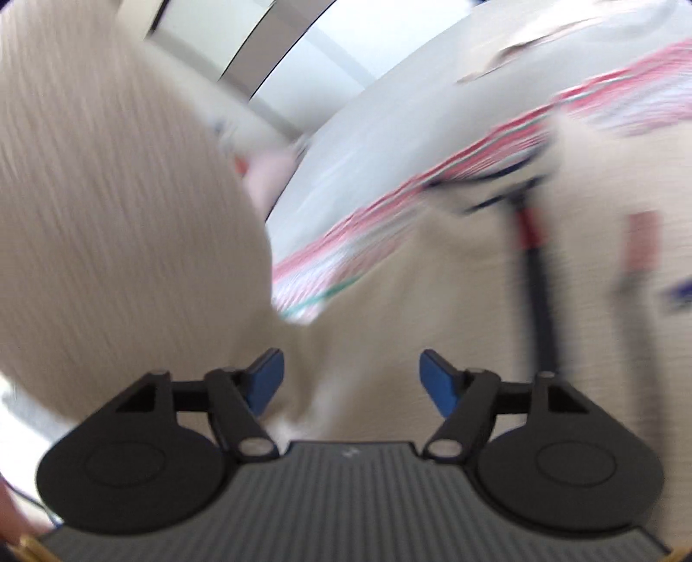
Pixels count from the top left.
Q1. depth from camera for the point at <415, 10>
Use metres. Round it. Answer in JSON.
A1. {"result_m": 1.23}

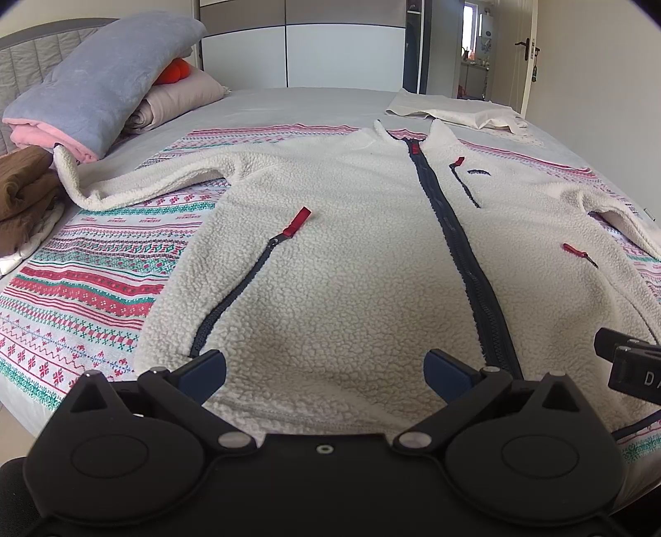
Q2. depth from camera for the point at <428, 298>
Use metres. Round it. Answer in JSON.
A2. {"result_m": 0.23}

